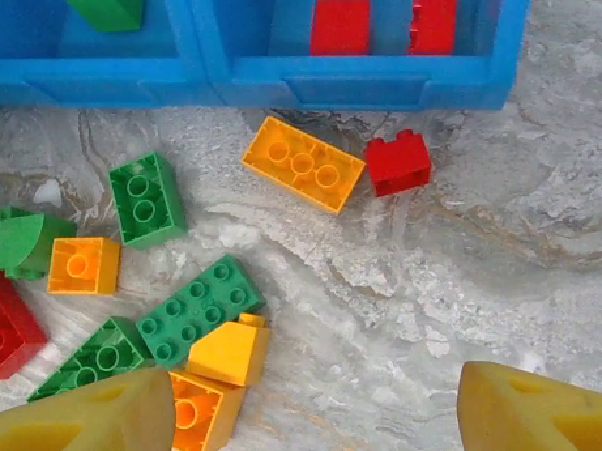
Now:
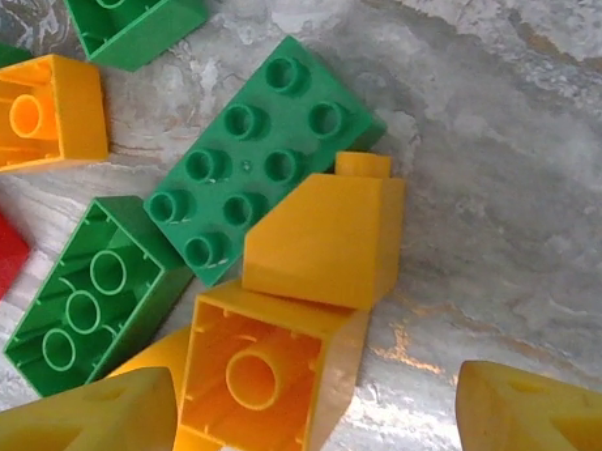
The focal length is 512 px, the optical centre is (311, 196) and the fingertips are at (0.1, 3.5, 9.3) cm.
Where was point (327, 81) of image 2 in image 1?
[241, 278]
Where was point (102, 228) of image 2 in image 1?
[110, 333]
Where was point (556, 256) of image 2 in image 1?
[334, 375]
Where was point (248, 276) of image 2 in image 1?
[189, 366]
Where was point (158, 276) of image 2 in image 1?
[138, 362]
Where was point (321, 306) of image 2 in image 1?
[223, 383]
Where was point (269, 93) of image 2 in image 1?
[213, 279]
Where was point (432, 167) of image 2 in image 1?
[285, 325]
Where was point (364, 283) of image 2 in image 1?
[245, 375]
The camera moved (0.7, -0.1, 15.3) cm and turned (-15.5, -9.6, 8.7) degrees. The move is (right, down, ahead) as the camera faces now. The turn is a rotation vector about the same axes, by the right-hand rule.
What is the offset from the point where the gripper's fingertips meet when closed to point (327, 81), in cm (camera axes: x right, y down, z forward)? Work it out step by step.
Match in image 1: (241, 278)
Lens distortion: small
With the camera's turn undone = (241, 278) rotated by (15.5, 9.6, -8.7) degrees = (330, 142)
Shift in y = 142 - 81 = 61 px
Pixels from centre = 142 - 196 = -54 px
Depth = (focal length · move down - pixels from centre · move ahead) / shift = (512 · (-0.1) - (-54) · 15.3) / 61 = (-51.2 - (-826.2)) / 61 = 775 / 61 = 12.7 cm
Right of the camera = (x - centre x) · depth / focal length = (327 - 311) · 12.7 / 512 = 0.4 cm
Down from the camera = (y - centre y) · depth / focal length = (81 - 196) · 12.7 / 512 = -2.9 cm
From the fingertips = (right, down, depth) - fingertips = (0.4, -2.9, 12.7) - (0.1, 3.5, 9.3) = (0.3, -6.4, 3.4) cm
Between the fingers? no
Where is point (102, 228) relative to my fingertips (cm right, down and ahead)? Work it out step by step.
Match in image 1: (110, 333)
Lens distortion: small
With the camera's turn undone = (110, 333) rotated by (15.5, 9.6, -8.7) degrees = (220, 209)
Shift in x = 220 - 102 = 118 px
Pixels from centre = 220 - 311 = -91 px
Depth = (focal length · move right - pixels from centre · move ahead) / shift = (512 · 0.7 - (-91) · 15.3) / 118 = (358.4 - (-1392.3)) / 118 = 1750.7 / 118 = 14.8 cm
Right of the camera = (x - centre x) · depth / focal length = (102 - 311) · 14.8 / 512 = -6.0 cm
Down from the camera = (y - centre y) · depth / focal length = (228 - 196) · 14.8 / 512 = 0.9 cm
From the fingertips = (right, down, depth) - fingertips = (-6.0, 0.9, 14.8) - (0.1, 3.5, 9.3) = (-6.1, -2.6, 5.5) cm
Between the fingers? no
